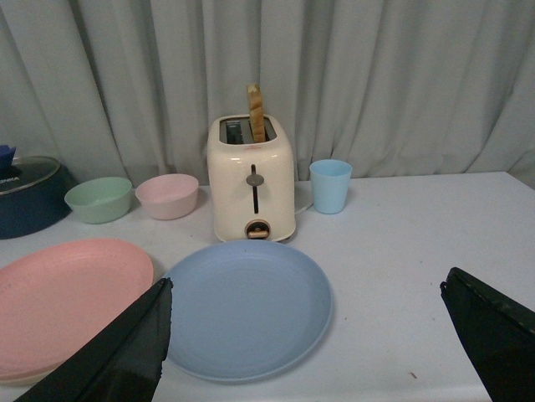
Is the blue plate at (248,309) positioned to the left or right of the gripper in this frame?
left
How much further along its pointing direction must the tool tip go to reach the level of the blue plate at (248,309), in cm?
22.9
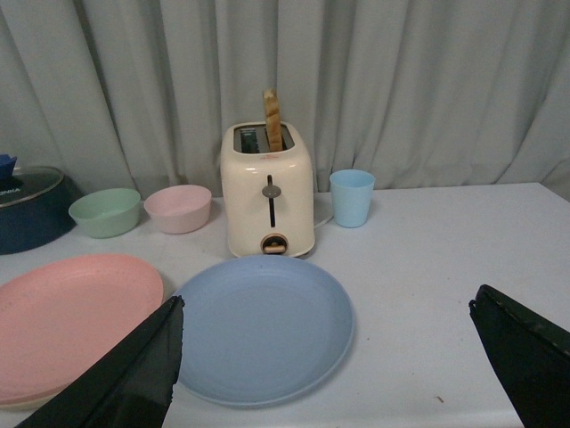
Is the blue plate at (257,325) positioned to the left or right of the gripper in this frame?
left
How much further along its pointing direction must the tool tip go to reach the level of the blue plate at (257,325), in cm?
23.6
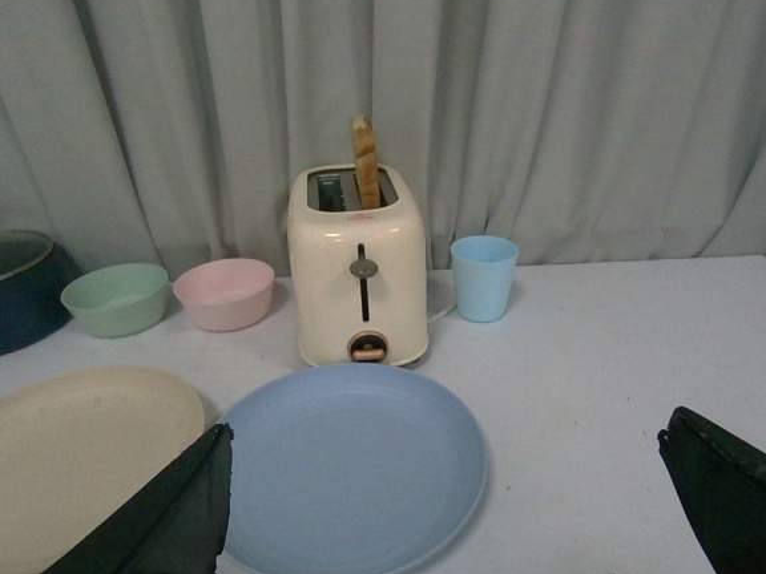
Is the light blue plate at (343,472) positioned to the left or right of the gripper in this frame?
left
How much further along its pointing direction must the tool tip go to reach the level of the light blue plate at (343,472), in cm?
23.0
